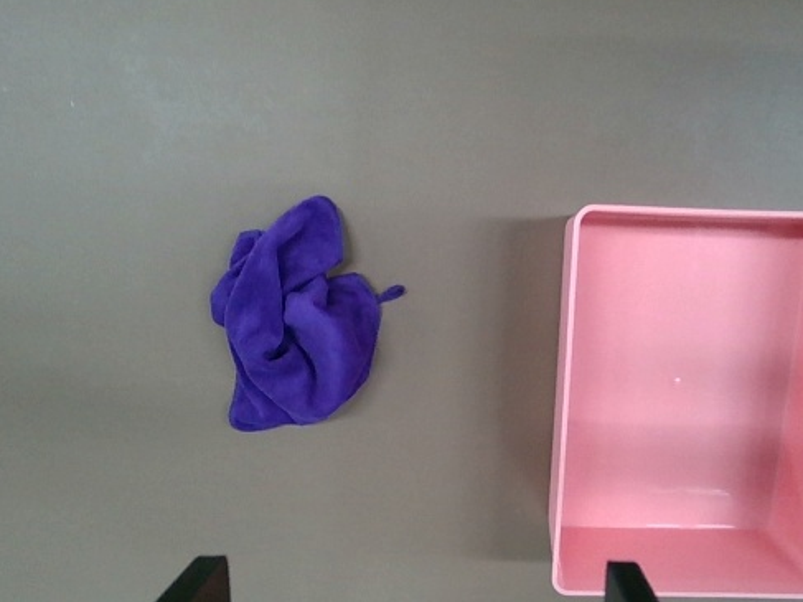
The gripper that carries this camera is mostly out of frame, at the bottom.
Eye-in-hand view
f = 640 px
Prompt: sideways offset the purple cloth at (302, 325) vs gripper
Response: The off-center distance of the purple cloth at (302, 325) from the gripper centerline is 12.5 cm left.

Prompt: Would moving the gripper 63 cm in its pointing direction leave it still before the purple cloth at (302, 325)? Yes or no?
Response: No.

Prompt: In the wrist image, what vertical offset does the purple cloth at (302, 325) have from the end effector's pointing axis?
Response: In the gripper's frame, the purple cloth at (302, 325) sits relative to its pointing line, up or down, at 2.8 cm up.

